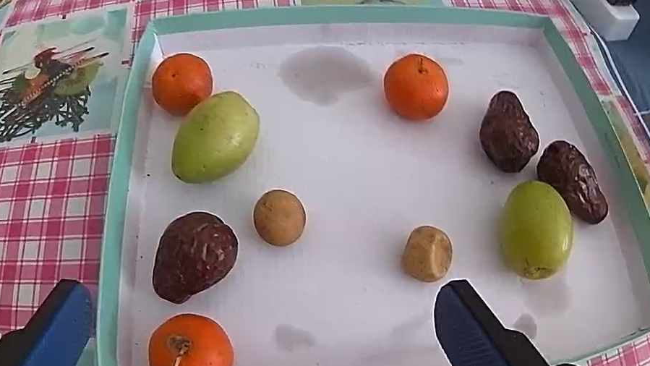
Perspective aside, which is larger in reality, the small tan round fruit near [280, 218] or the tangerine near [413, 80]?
the tangerine

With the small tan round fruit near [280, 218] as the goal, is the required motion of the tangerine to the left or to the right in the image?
left

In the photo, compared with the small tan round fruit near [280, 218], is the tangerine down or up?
up

